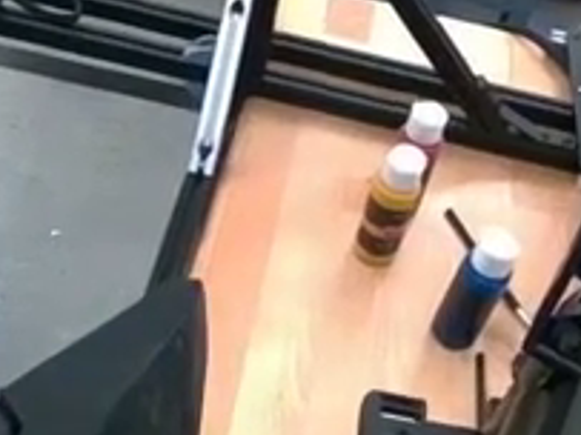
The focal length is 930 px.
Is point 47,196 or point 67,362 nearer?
point 67,362

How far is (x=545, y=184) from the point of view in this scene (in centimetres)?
79.5

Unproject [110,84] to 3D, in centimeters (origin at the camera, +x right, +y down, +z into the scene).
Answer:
(-39.4, -29.4, 203.8)

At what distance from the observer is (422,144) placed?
68.2 cm

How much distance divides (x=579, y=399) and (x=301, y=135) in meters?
0.446

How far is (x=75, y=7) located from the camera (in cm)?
82.6

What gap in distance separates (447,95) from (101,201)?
3.654 ft

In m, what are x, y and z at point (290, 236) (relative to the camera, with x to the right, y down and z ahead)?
(0.000, 0.013, 0.707)

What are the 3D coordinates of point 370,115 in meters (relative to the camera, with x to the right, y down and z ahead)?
(0.070, -0.090, 0.807)

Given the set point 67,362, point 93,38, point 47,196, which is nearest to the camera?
point 67,362

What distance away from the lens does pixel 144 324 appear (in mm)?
92

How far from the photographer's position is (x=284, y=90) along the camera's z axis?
806mm

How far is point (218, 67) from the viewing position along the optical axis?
73.4 centimetres

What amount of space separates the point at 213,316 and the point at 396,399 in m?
0.180

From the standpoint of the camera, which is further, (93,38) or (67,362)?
(93,38)

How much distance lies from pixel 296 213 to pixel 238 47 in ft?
0.460

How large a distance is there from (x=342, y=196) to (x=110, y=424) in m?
0.674

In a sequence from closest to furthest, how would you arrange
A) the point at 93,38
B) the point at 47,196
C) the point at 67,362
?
the point at 67,362 < the point at 93,38 < the point at 47,196

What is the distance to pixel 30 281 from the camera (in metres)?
1.663

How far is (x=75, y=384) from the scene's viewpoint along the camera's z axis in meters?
0.079

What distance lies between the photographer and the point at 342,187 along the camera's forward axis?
752mm

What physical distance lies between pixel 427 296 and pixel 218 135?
8.09 inches
